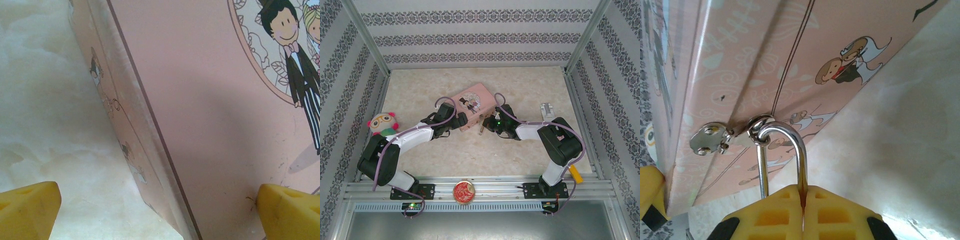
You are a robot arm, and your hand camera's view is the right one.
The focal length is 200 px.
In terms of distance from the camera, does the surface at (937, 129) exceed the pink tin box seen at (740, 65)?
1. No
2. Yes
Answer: 2
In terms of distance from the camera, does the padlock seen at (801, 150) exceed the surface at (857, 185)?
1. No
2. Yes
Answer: 1
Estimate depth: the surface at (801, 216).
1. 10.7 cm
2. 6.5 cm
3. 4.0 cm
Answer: 2
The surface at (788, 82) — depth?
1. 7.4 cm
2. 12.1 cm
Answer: 1
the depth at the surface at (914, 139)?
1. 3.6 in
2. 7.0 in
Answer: 1
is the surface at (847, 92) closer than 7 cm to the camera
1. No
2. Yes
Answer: 1
